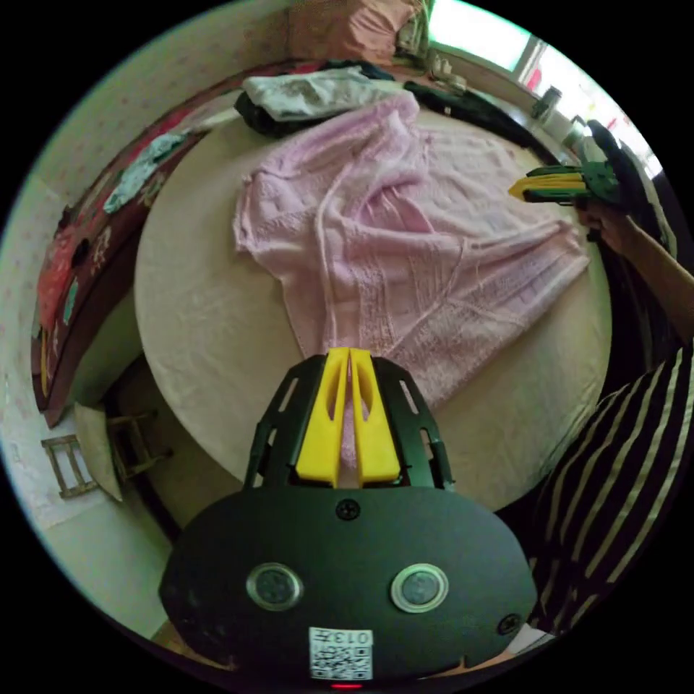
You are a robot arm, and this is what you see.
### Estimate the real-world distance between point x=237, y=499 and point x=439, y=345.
about 18.5 centimeters

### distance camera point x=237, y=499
about 4.5 centimeters

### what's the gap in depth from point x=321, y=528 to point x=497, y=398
about 14.4 centimeters

